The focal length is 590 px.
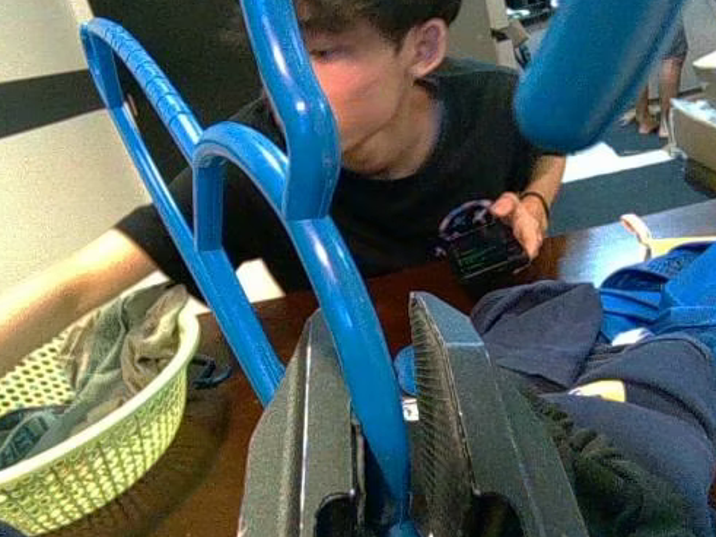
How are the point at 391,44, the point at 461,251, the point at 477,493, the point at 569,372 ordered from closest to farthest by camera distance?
the point at 477,493, the point at 569,372, the point at 391,44, the point at 461,251

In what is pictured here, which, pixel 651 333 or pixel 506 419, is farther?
pixel 651 333

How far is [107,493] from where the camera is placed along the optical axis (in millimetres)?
500

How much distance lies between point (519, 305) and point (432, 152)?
0.827ft

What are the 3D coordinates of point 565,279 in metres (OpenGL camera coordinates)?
(0.214, -0.011, -0.625)

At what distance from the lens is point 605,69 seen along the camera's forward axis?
0.069 meters

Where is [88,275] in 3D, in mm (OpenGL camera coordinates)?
(-264, -6, -566)

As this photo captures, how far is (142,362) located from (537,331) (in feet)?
1.175

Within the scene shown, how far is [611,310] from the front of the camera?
485 millimetres

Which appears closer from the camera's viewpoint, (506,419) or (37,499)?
(506,419)

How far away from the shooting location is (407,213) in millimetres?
712

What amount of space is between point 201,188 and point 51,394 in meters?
0.571

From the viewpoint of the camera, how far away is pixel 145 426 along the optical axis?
491 millimetres

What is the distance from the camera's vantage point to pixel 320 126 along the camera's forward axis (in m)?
0.079

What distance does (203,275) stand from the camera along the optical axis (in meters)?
0.146

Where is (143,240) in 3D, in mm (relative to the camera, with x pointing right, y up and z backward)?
(-222, 30, -601)

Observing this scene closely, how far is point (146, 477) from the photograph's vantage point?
52.3 cm

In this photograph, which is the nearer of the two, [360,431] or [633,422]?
[360,431]

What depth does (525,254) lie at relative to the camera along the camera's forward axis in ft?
2.069

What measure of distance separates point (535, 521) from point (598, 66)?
5.2 centimetres

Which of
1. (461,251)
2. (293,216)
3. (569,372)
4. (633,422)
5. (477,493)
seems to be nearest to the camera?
(477,493)

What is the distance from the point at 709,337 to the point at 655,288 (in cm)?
11.6

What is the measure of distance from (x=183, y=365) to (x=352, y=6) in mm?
333
